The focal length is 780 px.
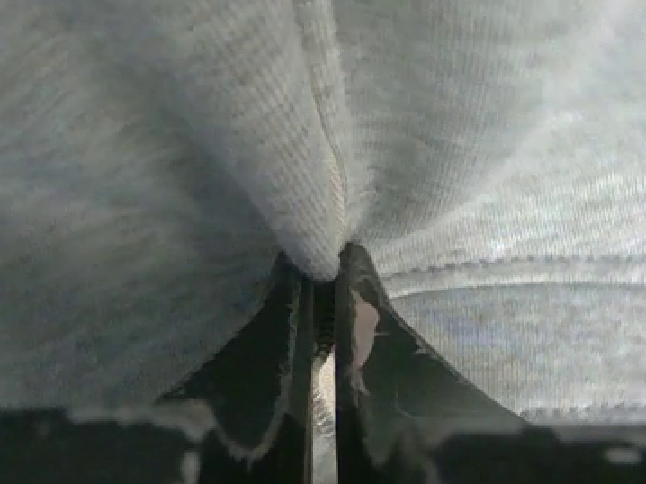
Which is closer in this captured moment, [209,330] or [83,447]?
[83,447]

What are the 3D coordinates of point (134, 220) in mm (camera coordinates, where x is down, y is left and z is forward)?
(-4, 34, 140)

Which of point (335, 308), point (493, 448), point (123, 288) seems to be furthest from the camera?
point (123, 288)

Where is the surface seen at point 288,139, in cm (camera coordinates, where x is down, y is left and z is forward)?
(-1.7, 0.6, 12.6)

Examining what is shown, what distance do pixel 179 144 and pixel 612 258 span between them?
8.5cm

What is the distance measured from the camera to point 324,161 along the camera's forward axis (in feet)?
0.43

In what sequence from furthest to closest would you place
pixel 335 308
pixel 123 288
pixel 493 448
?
pixel 123 288
pixel 335 308
pixel 493 448

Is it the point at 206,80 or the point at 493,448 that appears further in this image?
the point at 206,80

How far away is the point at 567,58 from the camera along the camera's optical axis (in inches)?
5.27

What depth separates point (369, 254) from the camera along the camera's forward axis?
146 millimetres

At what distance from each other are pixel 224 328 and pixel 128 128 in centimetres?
4.0

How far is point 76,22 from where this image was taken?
12.2 centimetres

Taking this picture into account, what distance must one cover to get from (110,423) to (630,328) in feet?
0.44

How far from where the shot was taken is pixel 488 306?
148 mm

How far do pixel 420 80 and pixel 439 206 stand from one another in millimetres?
25

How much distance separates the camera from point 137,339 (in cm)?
14.4

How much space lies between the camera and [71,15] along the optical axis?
0.398ft

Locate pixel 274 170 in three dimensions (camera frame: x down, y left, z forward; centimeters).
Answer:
(-1.2, 0.8, 12.7)

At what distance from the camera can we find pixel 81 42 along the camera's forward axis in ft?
0.41

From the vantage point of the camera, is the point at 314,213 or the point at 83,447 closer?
the point at 83,447

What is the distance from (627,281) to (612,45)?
46 mm

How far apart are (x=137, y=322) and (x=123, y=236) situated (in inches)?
0.63

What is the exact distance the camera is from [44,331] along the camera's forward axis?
5.67 inches
